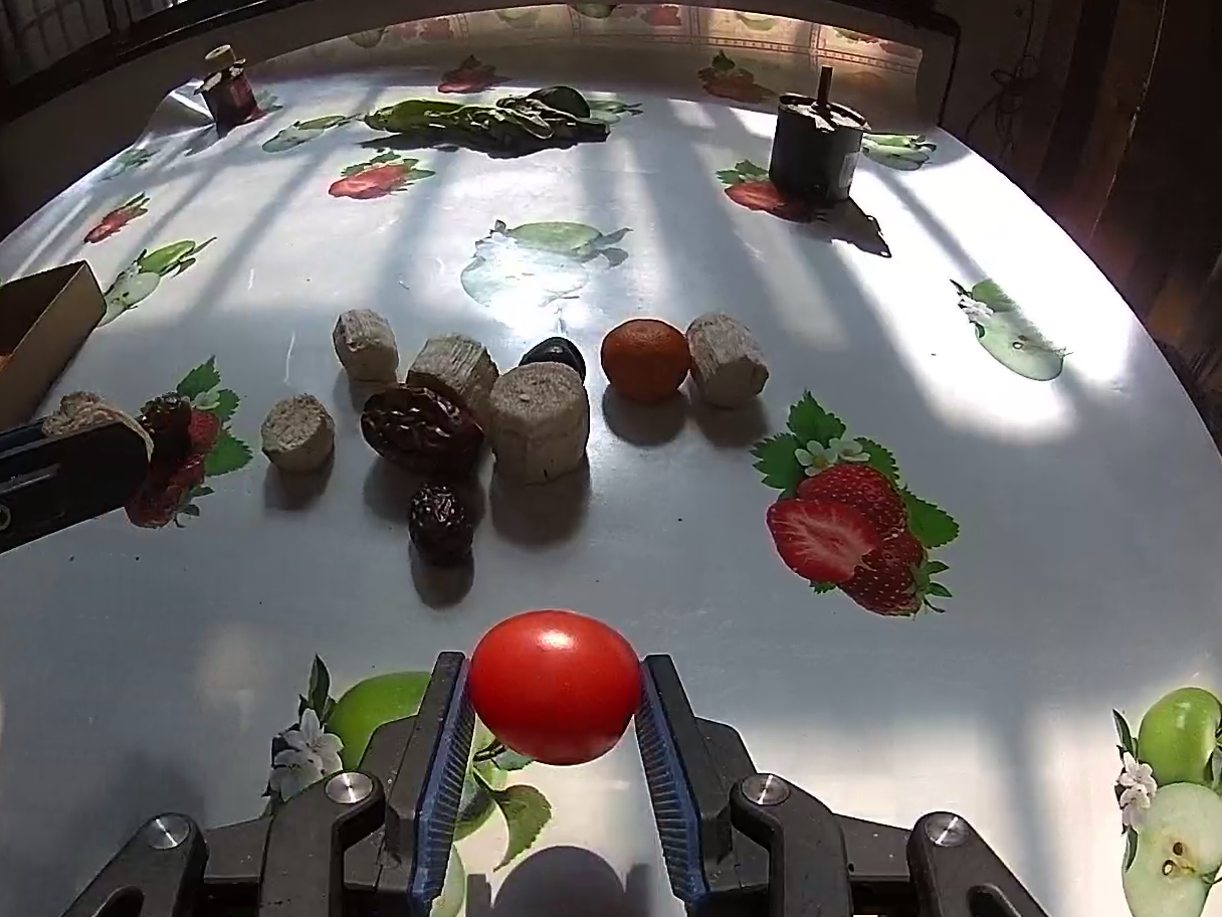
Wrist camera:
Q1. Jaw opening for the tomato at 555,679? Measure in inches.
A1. The span of the tomato at 555,679 from edge to edge is 1.2 in.

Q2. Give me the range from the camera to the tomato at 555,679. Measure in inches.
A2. The tomato at 555,679 is at a depth of 4.0 in.

